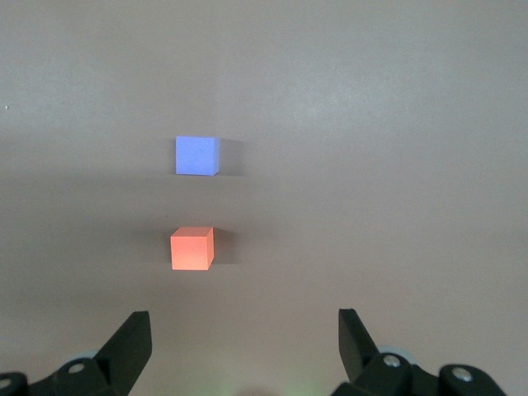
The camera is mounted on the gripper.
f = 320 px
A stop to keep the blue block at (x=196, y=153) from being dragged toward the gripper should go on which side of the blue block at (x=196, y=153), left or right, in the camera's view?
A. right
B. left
A
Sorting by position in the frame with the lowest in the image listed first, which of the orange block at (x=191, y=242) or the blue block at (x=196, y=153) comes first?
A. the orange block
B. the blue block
A
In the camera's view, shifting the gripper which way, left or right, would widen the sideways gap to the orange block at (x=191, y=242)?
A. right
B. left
A
